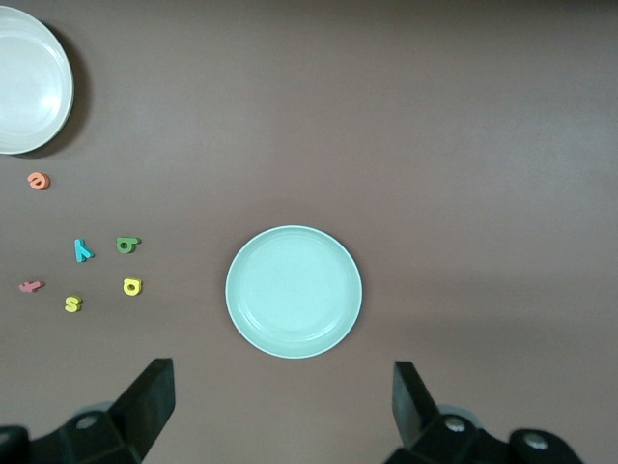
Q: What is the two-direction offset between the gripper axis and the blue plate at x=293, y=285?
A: Left by 0.5 inches / down by 2.5 inches
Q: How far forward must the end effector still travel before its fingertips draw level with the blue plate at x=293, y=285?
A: 15.5 inches
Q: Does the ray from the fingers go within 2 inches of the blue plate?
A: No
